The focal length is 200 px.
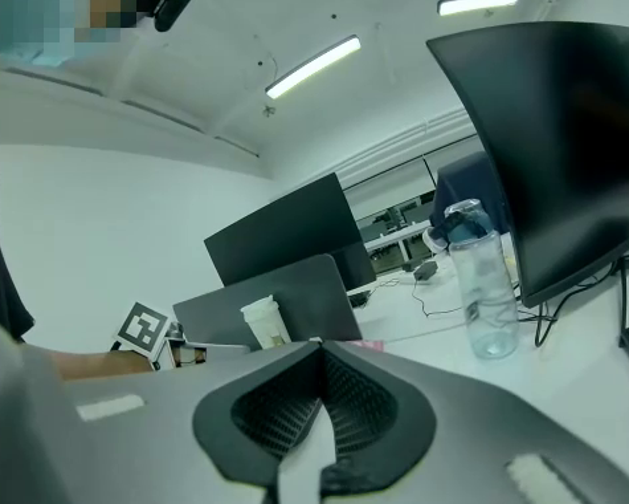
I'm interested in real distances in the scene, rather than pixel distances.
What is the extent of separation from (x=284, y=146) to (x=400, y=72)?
2.231m

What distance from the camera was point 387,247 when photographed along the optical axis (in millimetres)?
3289

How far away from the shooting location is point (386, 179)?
3009 mm

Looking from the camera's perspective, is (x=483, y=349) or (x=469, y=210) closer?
(x=469, y=210)

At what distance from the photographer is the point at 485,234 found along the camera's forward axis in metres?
0.214

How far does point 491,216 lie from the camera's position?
74.4cm

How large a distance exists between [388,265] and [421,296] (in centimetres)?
288.0

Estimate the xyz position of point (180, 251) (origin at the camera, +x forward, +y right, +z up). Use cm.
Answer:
(175.1, -129.4, -0.4)

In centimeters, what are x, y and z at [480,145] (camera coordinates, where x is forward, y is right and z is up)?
(214.8, 238.4, 152.1)

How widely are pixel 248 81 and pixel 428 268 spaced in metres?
2.922

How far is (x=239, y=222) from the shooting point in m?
0.701

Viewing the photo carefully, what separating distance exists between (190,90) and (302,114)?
1.736m

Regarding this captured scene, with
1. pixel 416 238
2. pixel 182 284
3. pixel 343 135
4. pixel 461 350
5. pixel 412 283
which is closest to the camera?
pixel 461 350

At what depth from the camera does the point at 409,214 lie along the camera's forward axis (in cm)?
284.7

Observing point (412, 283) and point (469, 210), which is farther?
point (412, 283)

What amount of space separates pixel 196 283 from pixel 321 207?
172.0 centimetres

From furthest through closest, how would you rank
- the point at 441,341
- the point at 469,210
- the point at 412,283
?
1. the point at 412,283
2. the point at 441,341
3. the point at 469,210

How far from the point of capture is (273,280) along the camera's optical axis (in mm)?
513

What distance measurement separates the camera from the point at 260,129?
2987 mm

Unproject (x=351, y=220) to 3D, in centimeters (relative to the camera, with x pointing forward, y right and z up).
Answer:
(58.0, 11.0, 9.2)

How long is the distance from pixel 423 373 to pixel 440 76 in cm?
353.0

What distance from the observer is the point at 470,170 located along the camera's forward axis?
78.3 centimetres

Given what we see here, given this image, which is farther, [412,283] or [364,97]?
[364,97]
